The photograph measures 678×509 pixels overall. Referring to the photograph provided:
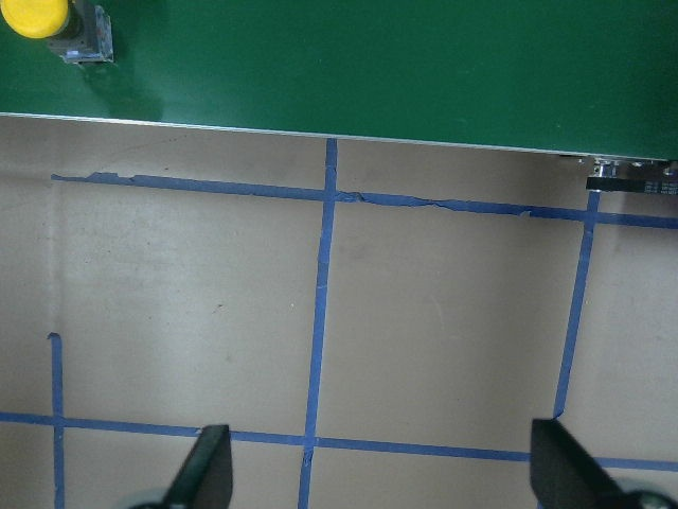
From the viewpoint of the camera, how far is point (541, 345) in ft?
1.531

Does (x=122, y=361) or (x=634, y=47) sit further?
(x=122, y=361)

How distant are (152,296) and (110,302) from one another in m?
0.040

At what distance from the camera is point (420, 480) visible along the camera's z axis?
0.488 metres

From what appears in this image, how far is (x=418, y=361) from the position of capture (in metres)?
0.469

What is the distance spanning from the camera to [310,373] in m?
0.471

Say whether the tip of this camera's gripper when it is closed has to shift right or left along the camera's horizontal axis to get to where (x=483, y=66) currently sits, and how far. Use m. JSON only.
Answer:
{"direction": "right", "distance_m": 0.092}

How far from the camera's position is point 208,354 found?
46.8 cm

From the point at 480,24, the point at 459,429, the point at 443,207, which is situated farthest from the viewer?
the point at 459,429

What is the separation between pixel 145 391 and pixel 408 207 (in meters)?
0.306

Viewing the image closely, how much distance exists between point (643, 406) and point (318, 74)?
43.3 centimetres

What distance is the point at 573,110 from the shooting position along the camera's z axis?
0.363 metres

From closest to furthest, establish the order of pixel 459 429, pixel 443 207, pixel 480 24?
1. pixel 480 24
2. pixel 443 207
3. pixel 459 429

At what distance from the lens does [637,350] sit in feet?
1.534

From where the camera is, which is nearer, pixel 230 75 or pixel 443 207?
pixel 230 75

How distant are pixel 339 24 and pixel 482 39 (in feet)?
0.342

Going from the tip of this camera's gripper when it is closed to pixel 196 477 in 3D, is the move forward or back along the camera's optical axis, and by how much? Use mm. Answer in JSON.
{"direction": "back", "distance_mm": 45}

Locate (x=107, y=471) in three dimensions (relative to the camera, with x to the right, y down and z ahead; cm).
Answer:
(-23.2, 21.5, 48.7)

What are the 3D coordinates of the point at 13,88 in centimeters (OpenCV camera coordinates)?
(-24.2, -12.3, 36.1)

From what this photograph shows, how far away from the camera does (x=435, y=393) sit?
1.555 feet

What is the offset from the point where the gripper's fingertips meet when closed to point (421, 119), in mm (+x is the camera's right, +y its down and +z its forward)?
(47, -157, 203)

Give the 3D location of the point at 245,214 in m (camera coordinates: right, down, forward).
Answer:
(-0.087, -0.036, 0.447)

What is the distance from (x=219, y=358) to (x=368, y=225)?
189 millimetres

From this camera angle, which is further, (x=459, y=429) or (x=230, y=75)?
(x=459, y=429)

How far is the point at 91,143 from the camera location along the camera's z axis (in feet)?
1.434

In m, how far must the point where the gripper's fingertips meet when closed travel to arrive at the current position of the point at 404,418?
0.337

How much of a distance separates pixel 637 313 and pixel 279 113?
374 millimetres
